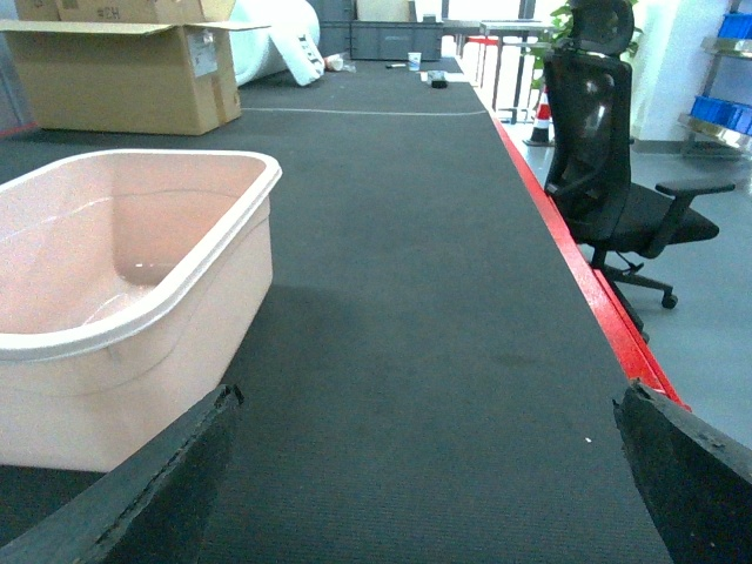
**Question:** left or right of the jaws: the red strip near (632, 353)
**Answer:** right

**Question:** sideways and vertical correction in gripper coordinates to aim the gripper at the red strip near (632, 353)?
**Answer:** 23.1 centimeters right / 21.1 centimeters down.

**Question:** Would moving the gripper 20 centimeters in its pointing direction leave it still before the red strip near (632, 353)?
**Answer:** Yes.

